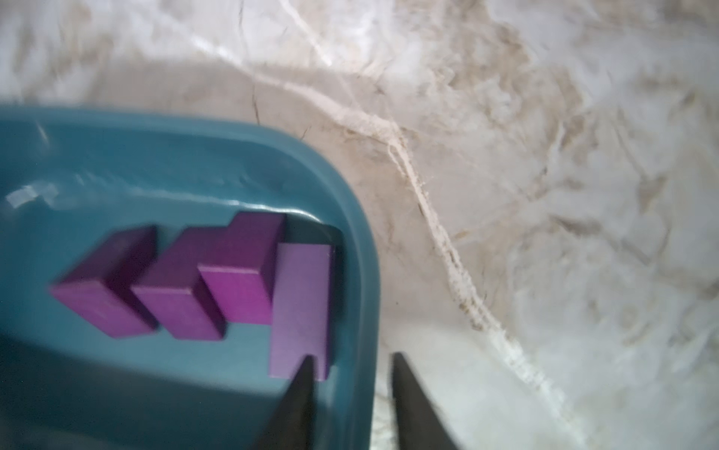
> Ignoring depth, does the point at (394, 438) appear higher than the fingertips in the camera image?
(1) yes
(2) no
2
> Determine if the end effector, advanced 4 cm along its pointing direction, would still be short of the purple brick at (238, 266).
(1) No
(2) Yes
1
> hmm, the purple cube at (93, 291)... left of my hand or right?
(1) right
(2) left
2
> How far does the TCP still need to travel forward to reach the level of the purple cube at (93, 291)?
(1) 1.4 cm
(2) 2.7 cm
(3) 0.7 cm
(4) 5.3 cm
2
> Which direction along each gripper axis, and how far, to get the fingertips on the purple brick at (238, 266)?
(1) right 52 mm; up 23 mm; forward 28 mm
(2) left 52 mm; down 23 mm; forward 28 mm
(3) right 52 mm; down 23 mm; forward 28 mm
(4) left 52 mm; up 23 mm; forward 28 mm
4
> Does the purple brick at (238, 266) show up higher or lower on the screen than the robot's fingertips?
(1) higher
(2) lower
1
